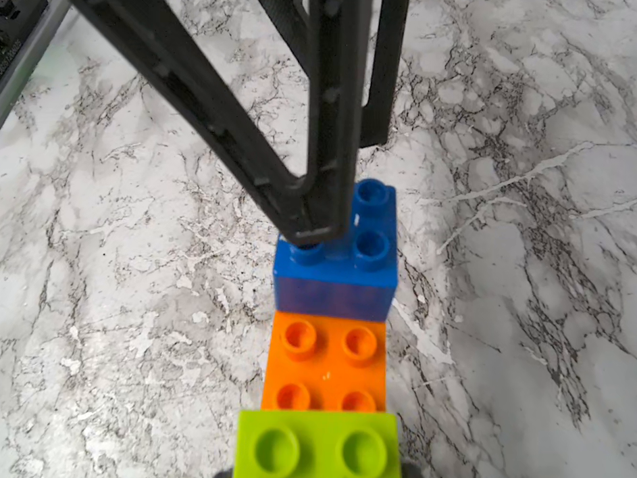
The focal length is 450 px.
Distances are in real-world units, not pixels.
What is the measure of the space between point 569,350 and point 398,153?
0.172 m

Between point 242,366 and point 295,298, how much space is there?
0.489 ft

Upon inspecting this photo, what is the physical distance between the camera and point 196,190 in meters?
0.324

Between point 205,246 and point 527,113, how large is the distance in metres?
0.284

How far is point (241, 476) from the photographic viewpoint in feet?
0.278

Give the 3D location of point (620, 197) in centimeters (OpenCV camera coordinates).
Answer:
(21.7, -2.8, 33.4)

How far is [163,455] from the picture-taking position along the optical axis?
223 millimetres

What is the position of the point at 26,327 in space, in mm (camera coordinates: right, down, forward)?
(-171, 48, 259)

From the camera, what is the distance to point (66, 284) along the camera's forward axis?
0.907 ft

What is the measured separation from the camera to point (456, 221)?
317 mm

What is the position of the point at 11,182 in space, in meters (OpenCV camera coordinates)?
(-0.222, -0.038, 0.321)

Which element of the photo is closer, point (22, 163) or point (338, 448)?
point (338, 448)

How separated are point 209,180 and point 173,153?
3.9cm

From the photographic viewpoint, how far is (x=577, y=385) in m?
0.253

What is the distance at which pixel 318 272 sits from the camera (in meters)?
0.111

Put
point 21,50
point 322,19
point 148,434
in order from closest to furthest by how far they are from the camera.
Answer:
point 322,19, point 148,434, point 21,50

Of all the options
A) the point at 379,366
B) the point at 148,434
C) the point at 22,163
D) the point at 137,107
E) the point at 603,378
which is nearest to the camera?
the point at 379,366

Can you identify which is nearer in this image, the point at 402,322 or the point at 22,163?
the point at 402,322

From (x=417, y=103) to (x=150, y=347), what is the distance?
0.278 meters

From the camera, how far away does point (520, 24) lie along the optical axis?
18.39 inches

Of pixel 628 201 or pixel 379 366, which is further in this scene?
pixel 628 201

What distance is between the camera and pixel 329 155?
9.6 cm

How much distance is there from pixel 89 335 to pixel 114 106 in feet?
0.646
